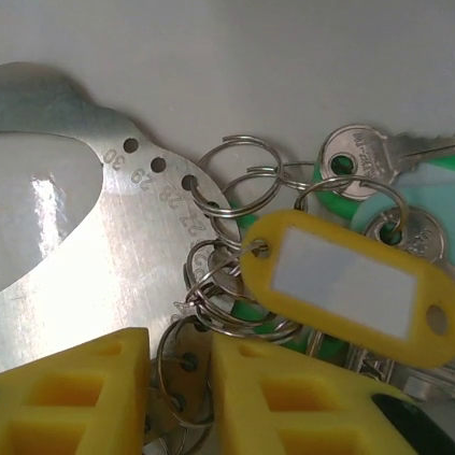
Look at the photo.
For the yellow tag near (378,298) to come late in a sideways sweep across the picture, which side should the sweep start on, left or right?

Left

After turning the picture upside down, would the yellow tag near (378,298) end up nearer the bottom edge than the small silver key near (445,382)?

Yes

To get the small silver key near (445,382) out of the picture by the shortest sideways route, do I slide it right or left?

Right

